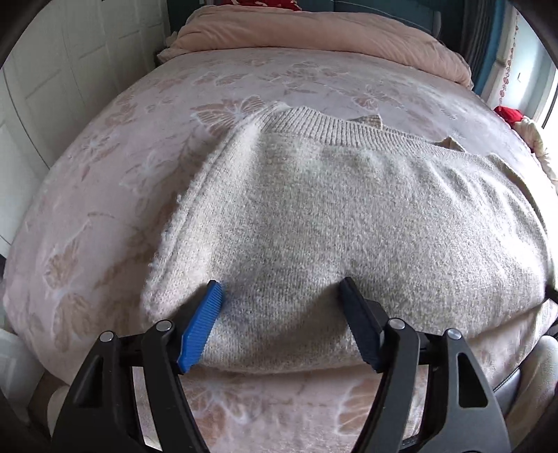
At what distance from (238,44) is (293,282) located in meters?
0.898

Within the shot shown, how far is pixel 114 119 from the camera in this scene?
293 mm

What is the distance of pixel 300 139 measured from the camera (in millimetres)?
177

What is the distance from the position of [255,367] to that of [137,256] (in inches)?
4.92

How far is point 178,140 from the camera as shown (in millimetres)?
234

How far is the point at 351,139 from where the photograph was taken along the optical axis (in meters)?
0.178

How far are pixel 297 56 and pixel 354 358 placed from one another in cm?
72.3

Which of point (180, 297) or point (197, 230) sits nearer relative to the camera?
point (180, 297)

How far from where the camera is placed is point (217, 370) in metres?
0.109

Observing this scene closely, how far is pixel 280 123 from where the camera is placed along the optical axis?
191 mm

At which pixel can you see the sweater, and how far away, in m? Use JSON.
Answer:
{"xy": [348, 223], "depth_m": 0.128}

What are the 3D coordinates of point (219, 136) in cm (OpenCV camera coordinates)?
(-7.0, -10.9, 23.4)

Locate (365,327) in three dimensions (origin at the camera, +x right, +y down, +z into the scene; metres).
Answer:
(0.035, 0.040, 0.075)

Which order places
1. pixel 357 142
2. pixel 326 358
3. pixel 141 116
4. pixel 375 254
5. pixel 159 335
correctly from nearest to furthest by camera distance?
pixel 159 335 → pixel 326 358 → pixel 375 254 → pixel 357 142 → pixel 141 116

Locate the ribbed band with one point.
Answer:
(348, 132)

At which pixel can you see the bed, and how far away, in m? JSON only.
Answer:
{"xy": [104, 195], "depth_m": 0.185}

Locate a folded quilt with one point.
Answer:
[314,32]

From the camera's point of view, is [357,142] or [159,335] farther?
[357,142]

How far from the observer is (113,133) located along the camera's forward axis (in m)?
0.262

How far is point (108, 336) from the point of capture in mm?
57

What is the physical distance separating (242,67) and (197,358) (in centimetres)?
56.5
